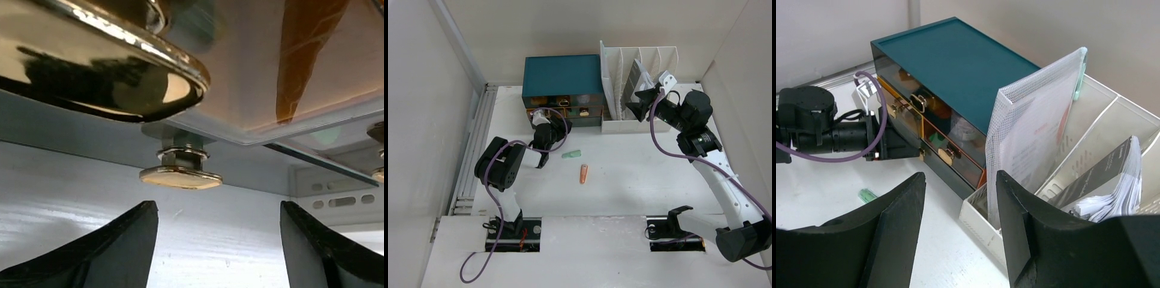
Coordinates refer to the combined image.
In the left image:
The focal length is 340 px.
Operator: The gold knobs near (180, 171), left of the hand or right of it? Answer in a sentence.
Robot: To bring the tool in line with the gold knobs near (180, 171), nudge it left.
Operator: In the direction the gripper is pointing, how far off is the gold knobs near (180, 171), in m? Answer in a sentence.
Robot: The axial distance from the jaws to the gold knobs near (180, 171) is 0.011 meters.
